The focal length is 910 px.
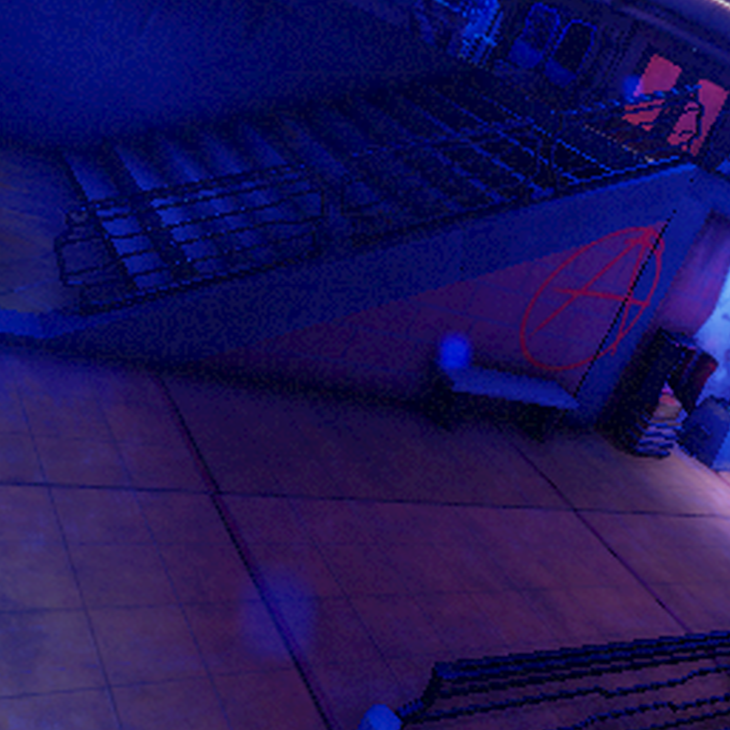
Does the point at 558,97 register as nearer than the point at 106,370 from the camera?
No

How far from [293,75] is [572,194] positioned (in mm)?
6504

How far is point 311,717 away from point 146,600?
148 cm

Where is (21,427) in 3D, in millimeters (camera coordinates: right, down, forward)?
(-2809, 408, 8827)

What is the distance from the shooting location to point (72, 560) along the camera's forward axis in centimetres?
762

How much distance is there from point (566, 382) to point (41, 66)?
9.47 metres

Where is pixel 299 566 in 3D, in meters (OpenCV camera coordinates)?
(-0.45, 1.65, 8.63)

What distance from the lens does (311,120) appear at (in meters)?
16.6

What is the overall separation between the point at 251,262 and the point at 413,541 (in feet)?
12.3

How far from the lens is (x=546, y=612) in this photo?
31.3 ft

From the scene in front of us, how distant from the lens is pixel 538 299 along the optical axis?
1297cm

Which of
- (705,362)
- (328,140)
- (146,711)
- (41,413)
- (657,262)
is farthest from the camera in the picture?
(328,140)

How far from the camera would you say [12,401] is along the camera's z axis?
9.11 m

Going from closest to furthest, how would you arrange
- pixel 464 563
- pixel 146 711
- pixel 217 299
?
pixel 146 711 → pixel 464 563 → pixel 217 299

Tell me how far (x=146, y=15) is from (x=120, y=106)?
1.57 meters

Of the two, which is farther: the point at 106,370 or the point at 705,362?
the point at 705,362

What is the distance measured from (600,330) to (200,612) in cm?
828

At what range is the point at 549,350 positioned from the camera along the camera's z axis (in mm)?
13662

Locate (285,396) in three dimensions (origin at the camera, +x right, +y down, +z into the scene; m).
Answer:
(-0.82, 0.26, 11.45)

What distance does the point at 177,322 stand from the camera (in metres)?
10.6

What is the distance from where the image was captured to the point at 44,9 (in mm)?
14282

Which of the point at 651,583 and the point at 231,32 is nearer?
the point at 651,583

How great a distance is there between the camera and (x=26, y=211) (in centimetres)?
1290
